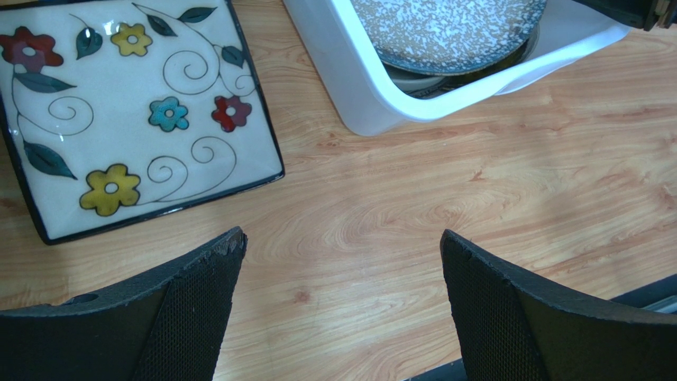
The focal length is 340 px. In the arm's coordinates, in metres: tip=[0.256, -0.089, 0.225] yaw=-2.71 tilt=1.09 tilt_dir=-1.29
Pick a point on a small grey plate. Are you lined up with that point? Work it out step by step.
Small grey plate: at (438, 37)
Going straight down, the gripper lands at: (283, 251)
Offset right in the image ≈ 0.130 m
Offset up in the image ≈ 0.206 m
Image right, in the arm's axes = (cos(yaw), sin(yaw)) = (cos(-2.71), sin(-2.71)) = (-0.908, -0.418)
Image up, in the arm's axes = (-sin(yaw), cos(yaw)) = (0.418, -0.908)
Move = offset right × image right + offset up × image up = 0.130 × (-0.908, -0.418) + 0.206 × (0.418, -0.908) = (-0.032, -0.241) m
Target = tip + move = (0.256, -0.089) + (-0.032, -0.241) = (0.224, -0.330) m
Length of the move = √((-0.032)² + (-0.241)²) = 0.243 m
Lined up (within 0.02 m)? 0.243 ≥ 0.02, so no
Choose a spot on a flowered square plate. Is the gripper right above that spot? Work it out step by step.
Flowered square plate: at (135, 119)
Going straight down, the gripper lands at: (283, 251)
Offset right in the image ≈ -0.147 m
Offset up in the image ≈ 0.119 m
Image right, in the arm's axes = (cos(yaw), sin(yaw)) = (cos(-2.71), sin(-2.71)) = (-0.908, -0.418)
Image up, in the arm's axes = (-sin(yaw), cos(yaw)) = (0.418, -0.908)
Move = offset right × image right + offset up × image up = -0.147 × (-0.908, -0.418) + 0.119 × (0.418, -0.908) = (0.183, -0.047) m
Target = tip + move = (0.256, -0.089) + (0.183, -0.047) = (0.439, -0.136) m
Length of the move = √(0.183² + (-0.047)²) = 0.189 m
Lined up (within 0.02 m)? 0.189 ≥ 0.02, so no
